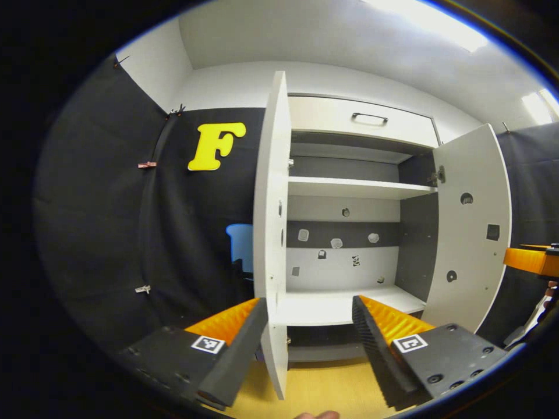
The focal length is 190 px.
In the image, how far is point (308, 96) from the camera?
18.96 inches

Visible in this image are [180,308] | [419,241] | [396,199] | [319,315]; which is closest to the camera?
[319,315]

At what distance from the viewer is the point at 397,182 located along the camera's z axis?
709 mm

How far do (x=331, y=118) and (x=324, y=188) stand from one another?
9.53 inches

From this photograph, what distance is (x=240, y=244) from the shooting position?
0.82 m

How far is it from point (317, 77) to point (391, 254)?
1294mm

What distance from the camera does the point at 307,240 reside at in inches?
28.83

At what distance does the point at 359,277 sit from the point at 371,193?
0.42 meters

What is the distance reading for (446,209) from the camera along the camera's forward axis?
37.1 cm

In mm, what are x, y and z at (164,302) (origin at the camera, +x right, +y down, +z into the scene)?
(-670, 569, 770)

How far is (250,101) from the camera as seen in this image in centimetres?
92.5

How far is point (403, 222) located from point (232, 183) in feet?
2.63

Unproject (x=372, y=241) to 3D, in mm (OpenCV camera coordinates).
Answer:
(391, 157, 709)

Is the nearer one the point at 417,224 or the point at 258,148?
the point at 417,224

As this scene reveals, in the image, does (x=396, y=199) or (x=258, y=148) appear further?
(x=258, y=148)

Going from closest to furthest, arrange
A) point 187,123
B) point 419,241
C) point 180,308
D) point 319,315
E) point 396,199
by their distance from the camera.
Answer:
1. point 319,315
2. point 419,241
3. point 396,199
4. point 180,308
5. point 187,123

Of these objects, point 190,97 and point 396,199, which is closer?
point 396,199

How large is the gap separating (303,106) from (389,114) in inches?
11.03

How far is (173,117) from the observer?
0.86 m

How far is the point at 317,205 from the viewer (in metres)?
0.74

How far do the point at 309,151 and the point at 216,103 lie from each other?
74.0cm

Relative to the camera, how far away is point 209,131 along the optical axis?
2.880 feet

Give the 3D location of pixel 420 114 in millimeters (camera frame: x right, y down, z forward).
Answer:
(480, -395, 437)
